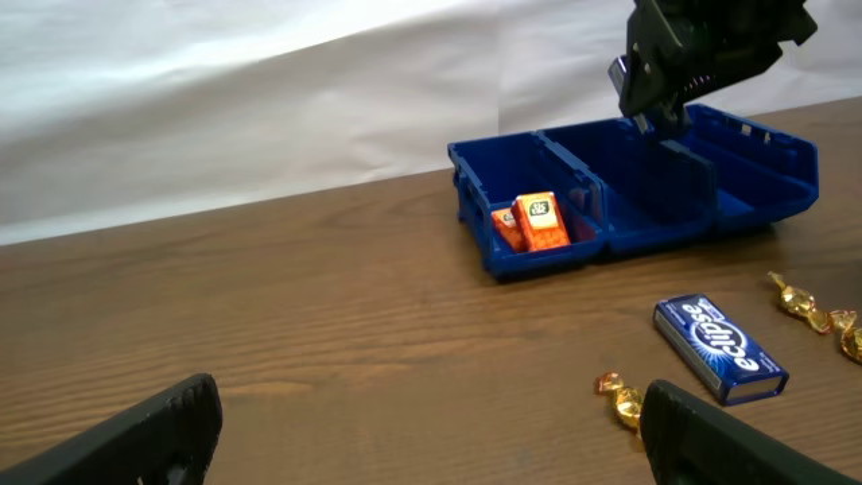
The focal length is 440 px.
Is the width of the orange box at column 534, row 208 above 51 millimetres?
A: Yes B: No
B

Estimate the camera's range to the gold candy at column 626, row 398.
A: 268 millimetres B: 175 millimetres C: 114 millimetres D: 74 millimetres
A

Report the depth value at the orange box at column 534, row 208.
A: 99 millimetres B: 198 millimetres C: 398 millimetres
C

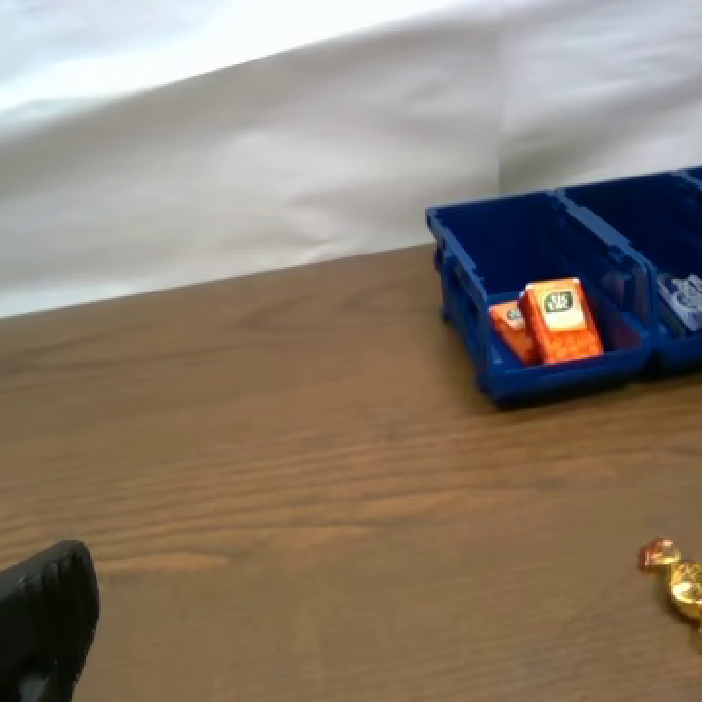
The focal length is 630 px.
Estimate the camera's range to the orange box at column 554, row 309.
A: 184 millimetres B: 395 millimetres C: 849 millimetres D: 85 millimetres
B

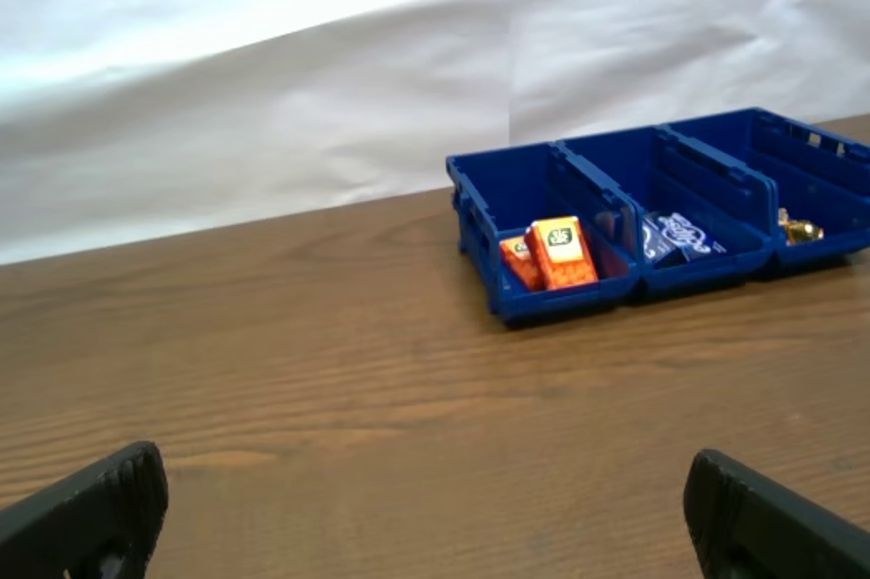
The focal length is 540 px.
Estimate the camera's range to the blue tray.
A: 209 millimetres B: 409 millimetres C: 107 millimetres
B

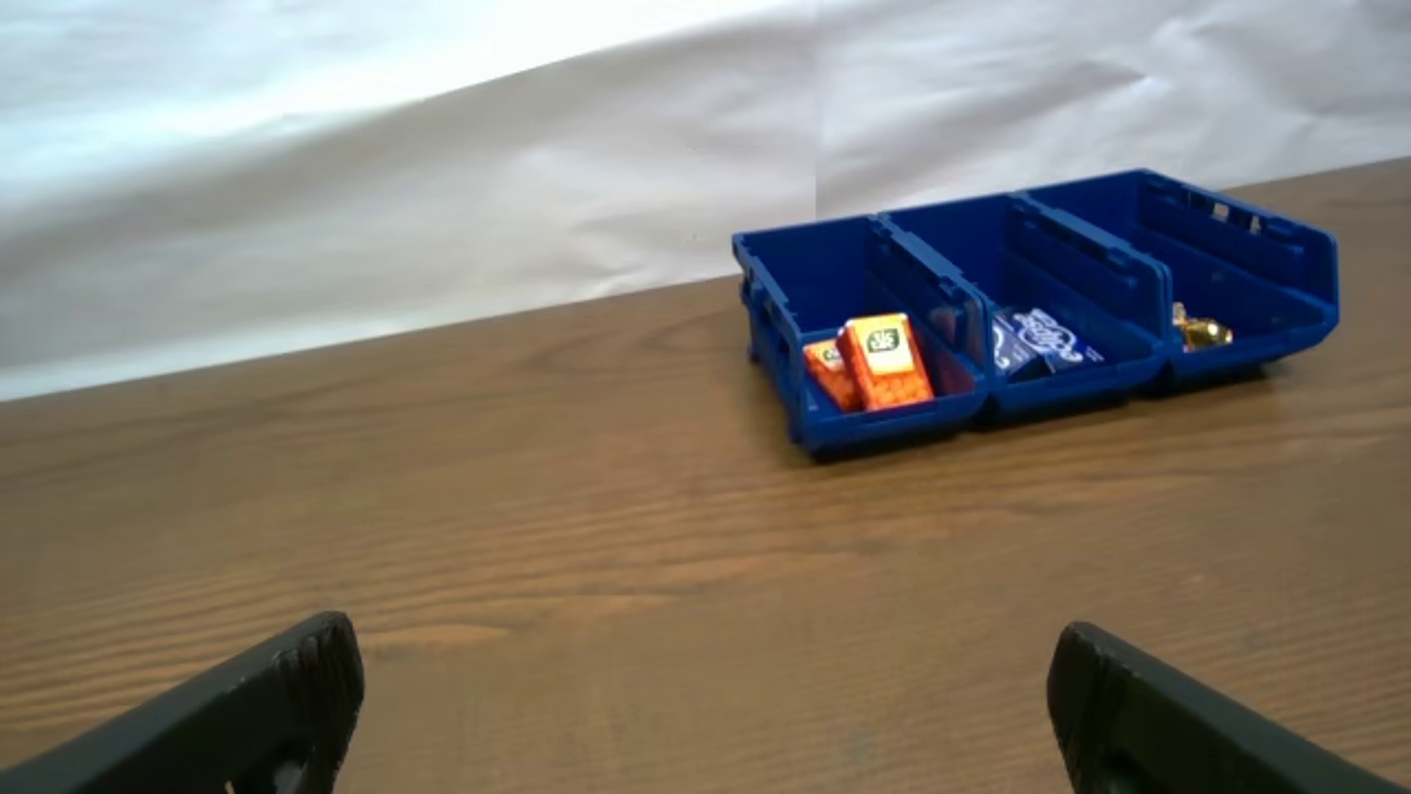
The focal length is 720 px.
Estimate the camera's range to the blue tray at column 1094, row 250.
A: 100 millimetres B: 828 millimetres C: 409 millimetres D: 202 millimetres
C

